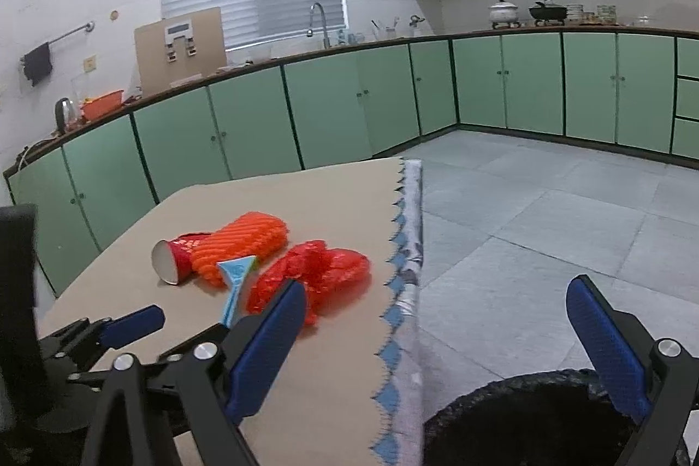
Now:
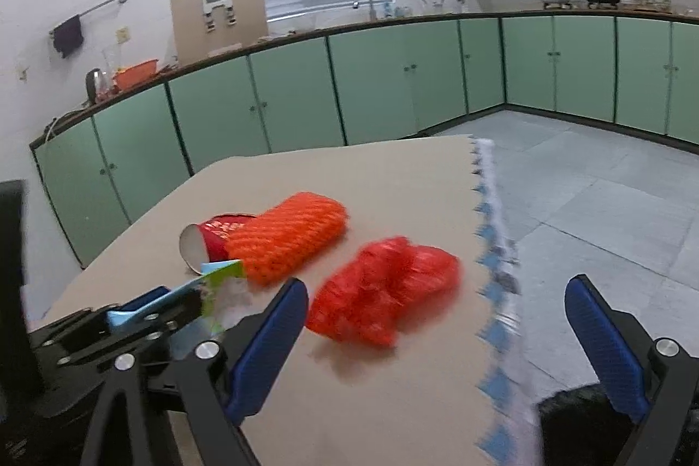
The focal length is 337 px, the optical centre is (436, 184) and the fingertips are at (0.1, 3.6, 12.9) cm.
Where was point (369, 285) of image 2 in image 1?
[292, 277]
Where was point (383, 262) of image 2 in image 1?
[303, 259]
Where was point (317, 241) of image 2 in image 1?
[261, 250]
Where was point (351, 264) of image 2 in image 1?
[279, 261]
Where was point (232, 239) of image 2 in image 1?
[195, 251]
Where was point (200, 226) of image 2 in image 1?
[169, 243]
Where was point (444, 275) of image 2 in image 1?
[354, 270]
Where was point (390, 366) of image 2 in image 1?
[308, 341]
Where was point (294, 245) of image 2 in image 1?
[242, 253]
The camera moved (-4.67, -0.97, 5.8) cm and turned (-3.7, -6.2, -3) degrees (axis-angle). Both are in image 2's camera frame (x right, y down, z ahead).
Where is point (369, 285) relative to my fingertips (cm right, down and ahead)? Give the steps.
Match in image 1: (292, 277)
Lens distortion: too large to triangulate
Depth by eye ~ 18.3 cm
Right of the camera ~ -3.8 cm
Down from the camera ~ 5.8 cm
From the fingertips = (right, down, depth) - fingertips = (-3.8, 5.8, 18.3) - (0.1, 3.6, 12.9) = (-3.9, 2.2, 5.4) cm
If I closed now, would that point be between the fingertips? no
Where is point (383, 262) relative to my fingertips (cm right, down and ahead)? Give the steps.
Match in image 1: (303, 259)
Lens distortion: too large to triangulate
Depth by eye ~ 19.4 cm
Right of the camera = (x - centre x) * depth / focal length = (383 - 436) * 19.4 / 337 = -3.1 cm
Down from the camera = (y - centre y) * depth / focal length = (262 - 184) * 19.4 / 337 = 4.5 cm
From the fingertips = (right, down, depth) - fingertips = (-3.1, 4.5, 19.4) - (0.1, 3.6, 12.9) = (-3.2, 0.9, 6.5) cm
If I closed now, would that point be between the fingertips? no
